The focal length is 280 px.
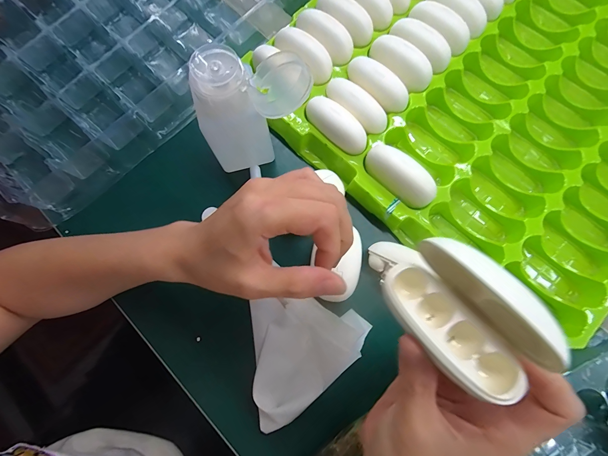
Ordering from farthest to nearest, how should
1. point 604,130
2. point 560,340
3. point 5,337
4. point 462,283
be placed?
point 604,130 → point 5,337 → point 462,283 → point 560,340

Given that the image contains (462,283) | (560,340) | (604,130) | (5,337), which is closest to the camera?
(560,340)

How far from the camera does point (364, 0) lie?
11.08 inches

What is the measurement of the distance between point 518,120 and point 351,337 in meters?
0.263

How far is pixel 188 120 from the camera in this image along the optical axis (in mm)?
283

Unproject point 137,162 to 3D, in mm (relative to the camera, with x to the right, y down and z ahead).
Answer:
(-164, -64, 274)

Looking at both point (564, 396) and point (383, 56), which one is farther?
point (383, 56)

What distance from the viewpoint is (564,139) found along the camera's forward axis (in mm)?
280

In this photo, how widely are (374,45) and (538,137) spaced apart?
0.645ft

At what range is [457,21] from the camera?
10.87 inches

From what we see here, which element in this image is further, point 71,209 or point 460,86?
point 460,86

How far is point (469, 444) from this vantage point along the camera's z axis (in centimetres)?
13.5

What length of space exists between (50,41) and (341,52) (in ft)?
0.975

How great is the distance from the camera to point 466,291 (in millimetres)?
129

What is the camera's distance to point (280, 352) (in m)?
0.235

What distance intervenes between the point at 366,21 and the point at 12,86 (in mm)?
376

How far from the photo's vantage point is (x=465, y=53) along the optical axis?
0.941 feet

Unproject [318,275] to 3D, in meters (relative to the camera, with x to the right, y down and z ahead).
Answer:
(0.007, 0.023, 0.138)

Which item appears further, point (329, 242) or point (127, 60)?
point (127, 60)

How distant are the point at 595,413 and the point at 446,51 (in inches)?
13.47

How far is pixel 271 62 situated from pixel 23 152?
272mm

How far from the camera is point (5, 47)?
0.277 meters

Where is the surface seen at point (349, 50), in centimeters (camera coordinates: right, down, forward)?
(4.5, -17.7, 27.6)
